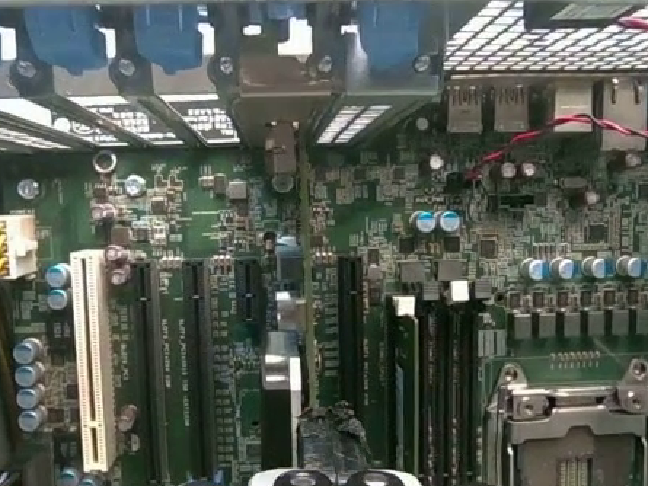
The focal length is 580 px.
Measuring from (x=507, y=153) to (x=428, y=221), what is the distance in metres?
0.042

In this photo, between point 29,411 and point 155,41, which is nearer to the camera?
point 155,41

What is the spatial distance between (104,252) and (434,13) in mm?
156

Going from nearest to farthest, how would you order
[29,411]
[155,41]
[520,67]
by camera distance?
[155,41], [520,67], [29,411]

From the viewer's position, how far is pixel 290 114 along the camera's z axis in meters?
0.144

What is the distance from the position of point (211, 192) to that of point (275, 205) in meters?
0.026

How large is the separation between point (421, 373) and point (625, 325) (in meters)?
0.086

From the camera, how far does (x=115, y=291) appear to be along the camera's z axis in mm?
224

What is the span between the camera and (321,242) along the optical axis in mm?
232

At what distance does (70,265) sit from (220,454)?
98mm

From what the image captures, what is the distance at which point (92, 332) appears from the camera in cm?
21.4

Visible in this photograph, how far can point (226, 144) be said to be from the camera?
22.4 centimetres

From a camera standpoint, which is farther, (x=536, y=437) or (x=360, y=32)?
(x=536, y=437)

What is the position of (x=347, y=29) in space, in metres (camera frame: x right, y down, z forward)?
(0.005, -0.044, 0.119)

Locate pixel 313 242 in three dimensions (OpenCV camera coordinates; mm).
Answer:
(-4, 0, 232)

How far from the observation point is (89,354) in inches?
8.48

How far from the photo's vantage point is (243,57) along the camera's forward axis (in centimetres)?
11.8

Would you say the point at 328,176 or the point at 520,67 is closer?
the point at 520,67

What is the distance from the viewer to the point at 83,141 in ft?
0.653

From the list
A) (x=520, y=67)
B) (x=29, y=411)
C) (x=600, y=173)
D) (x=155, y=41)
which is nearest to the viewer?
(x=155, y=41)

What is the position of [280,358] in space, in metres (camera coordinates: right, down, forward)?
(-0.013, 0.035, 0.170)

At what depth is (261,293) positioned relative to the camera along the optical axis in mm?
231

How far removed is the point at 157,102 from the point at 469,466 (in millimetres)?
194
